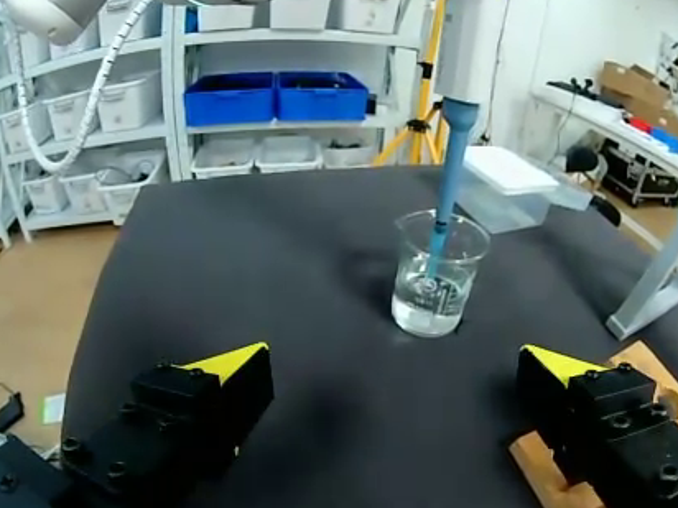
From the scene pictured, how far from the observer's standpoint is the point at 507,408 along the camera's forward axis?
0.677ft

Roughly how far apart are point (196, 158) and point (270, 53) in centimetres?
75.2

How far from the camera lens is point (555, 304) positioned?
0.288m

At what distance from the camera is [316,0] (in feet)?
3.775

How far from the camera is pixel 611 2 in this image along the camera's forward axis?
174.3cm

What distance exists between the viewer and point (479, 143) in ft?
7.626

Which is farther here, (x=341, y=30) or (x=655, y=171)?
(x=655, y=171)

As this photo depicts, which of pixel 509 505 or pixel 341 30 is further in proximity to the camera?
pixel 341 30

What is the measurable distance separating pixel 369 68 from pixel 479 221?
187.6 cm

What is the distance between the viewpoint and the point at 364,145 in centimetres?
209.5

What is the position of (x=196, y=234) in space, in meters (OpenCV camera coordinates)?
(-0.159, -0.019, 0.363)

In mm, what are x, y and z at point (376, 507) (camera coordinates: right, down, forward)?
(14, 144, 158)

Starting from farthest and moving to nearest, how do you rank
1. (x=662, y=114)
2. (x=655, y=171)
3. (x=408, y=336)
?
(x=655, y=171) → (x=662, y=114) → (x=408, y=336)

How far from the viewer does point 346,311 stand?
0.285 m

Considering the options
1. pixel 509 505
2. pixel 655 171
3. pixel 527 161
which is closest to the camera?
pixel 509 505

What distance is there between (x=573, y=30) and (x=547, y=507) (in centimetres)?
319.2

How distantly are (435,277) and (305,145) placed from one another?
1782mm

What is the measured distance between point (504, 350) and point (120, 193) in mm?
1673

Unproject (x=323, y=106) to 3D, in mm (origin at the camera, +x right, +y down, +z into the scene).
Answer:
(-86, -660, 1466)

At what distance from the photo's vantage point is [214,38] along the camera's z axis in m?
1.209

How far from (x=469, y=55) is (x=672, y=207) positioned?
396.4 centimetres

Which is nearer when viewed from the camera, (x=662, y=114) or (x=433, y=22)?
(x=433, y=22)

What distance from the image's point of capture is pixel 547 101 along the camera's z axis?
1.839 metres
